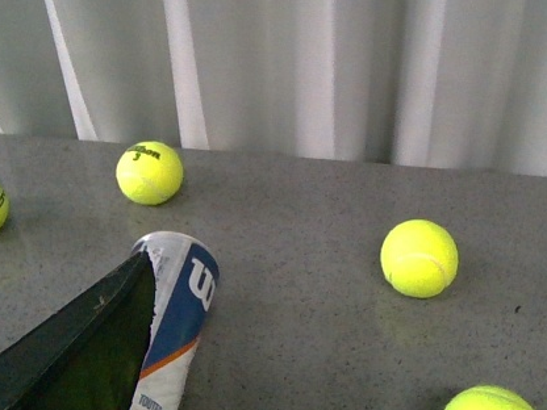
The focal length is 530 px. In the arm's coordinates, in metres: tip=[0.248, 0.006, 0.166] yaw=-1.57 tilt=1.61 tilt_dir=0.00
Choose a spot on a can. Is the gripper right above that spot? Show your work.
Can: pixel (170, 344)
Going straight down, the gripper lands: below the image
Offset right in the image ≈ -0.114 m
Offset up in the image ≈ 0.172 m
Image right, in the arm's axes = (cos(yaw), sin(yaw)) = (cos(-1.57), sin(-1.57)) = (0.001, -1.000)
Image up, in the arm's axes = (-sin(yaw), cos(yaw)) = (1.000, 0.001)
Move = offset right × image right + offset up × image up = -0.114 × (0.001, -1.000) + 0.172 × (1.000, 0.001) = (0.172, 0.114) m
Goal = tip + move = (0.248, 0.006) + (0.172, 0.114) = (0.420, 0.120) m
Length of the move = √(0.172² + 0.114²) = 0.206 m
Lined up (within 0.02 m)? 0.206 ≥ 0.02, so no
